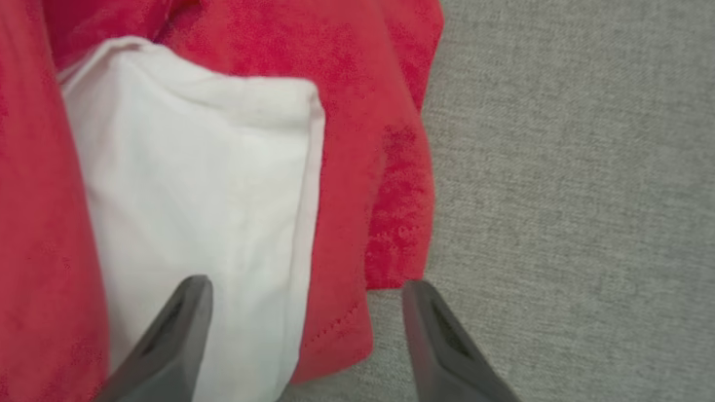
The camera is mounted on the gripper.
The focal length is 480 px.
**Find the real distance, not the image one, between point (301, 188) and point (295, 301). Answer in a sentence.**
A straight line from point (301, 188) to point (295, 301) would be 28 mm long.

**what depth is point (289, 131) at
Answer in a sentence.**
Measured from the camera, point (289, 131) is 115 mm away.

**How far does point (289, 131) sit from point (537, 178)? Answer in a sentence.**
The 3D distance between point (537, 178) and point (289, 131) comes to 83 mm.

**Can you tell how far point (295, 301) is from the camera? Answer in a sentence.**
From the lens, point (295, 301) is about 117 mm away.

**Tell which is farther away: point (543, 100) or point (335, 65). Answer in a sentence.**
Of the pair point (543, 100) and point (335, 65), the one farther out is point (543, 100).

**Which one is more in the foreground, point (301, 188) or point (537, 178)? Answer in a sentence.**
Measured from the camera, the closer of point (301, 188) and point (537, 178) is point (301, 188).

